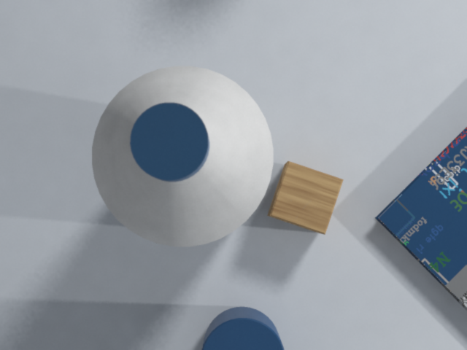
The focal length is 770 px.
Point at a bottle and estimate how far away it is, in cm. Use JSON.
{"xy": [182, 156], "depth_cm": 29.3}
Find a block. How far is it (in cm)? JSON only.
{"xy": [305, 197], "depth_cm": 56.0}
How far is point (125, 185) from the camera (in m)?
0.34
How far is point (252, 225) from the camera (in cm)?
60.2
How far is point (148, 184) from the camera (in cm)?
32.4
